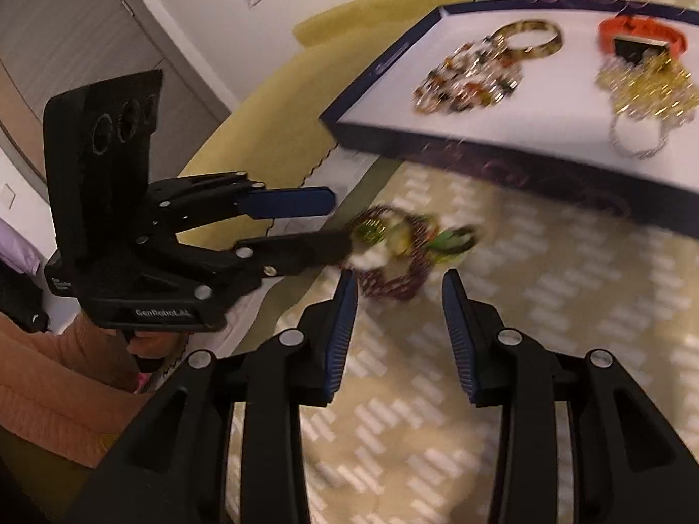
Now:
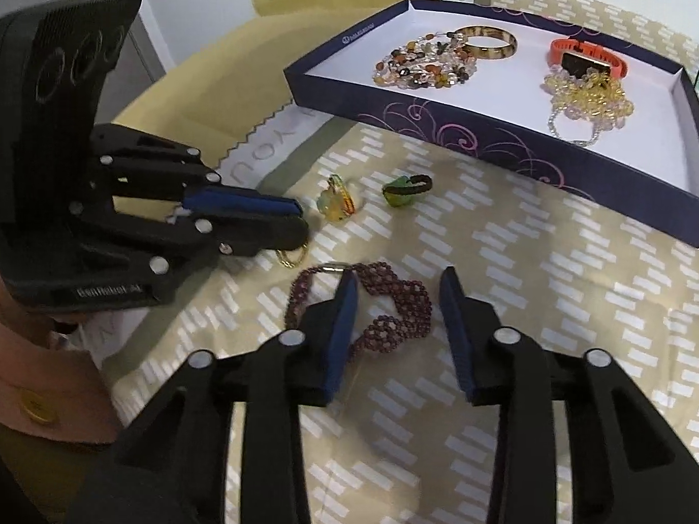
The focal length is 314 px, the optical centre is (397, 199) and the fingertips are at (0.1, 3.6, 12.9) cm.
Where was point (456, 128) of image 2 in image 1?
[500, 165]
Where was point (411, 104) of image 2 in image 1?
[446, 144]
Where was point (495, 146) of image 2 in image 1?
[545, 181]
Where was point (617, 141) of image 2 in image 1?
[688, 144]
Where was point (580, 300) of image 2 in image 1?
[641, 363]
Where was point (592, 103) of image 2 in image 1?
[654, 96]
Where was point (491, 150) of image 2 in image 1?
[543, 185]
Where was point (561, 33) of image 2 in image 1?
[608, 11]
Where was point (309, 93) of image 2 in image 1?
[349, 138]
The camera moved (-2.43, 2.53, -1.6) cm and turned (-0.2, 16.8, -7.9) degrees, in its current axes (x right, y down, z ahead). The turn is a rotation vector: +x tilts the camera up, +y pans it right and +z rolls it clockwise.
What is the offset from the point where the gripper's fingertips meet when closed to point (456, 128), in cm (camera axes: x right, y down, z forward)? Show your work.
Match in image 1: (500, 165)
Lens distortion: small
Without the rotation = (500, 165) rotated by (0.2, -16.8, 7.9) degrees = (408, 173)
Disparity in x = 408 − 456 = -48 px
Pixels from centre = 408 − 397 = 11 px
Depth = (focal length × move right − pixels from centre × move ahead) / disparity = (314 × (-2.43) − 11 × (-1.6)) / (-48) = (-763.02 − (-17.6)) / (-48) = -745.42 / (-48) = 15.5 cm
Right of the camera ≈ 3.0 cm
Down from the camera ≈ -3.7 cm
Offset = (right, down, depth) − fingertips = (3.0, -3.7, 15.5) − (0.1, 3.6, 12.9) = (2.9, -7.3, 2.6) cm
Would the fingertips close on that exact spot? no
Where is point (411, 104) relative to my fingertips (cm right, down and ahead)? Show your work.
Match in image 1: (446, 144)
Lens distortion: small
Without the rotation = (446, 144) rotated by (0.2, -16.8, 7.9) degrees = (361, 144)
Disparity in x = 361 − 411 = -50 px
Pixels from centre = 361 − 397 = -36 px
Depth = (focal length × move right − pixels from centre × move ahead) / disparity = (314 × (-2.43) − (-36) × (-1.6)) / (-50) = (-763.02 − 57.6) / (-50) = -820.62 / (-50) = 16.4 cm
Right of the camera ≈ 0.7 cm
Down from the camera ≈ -5.2 cm
Offset = (right, down, depth) − fingertips = (0.7, -5.2, 16.4) − (0.1, 3.6, 12.9) = (0.6, -8.8, 3.5) cm
Would the fingertips close on that exact spot? no
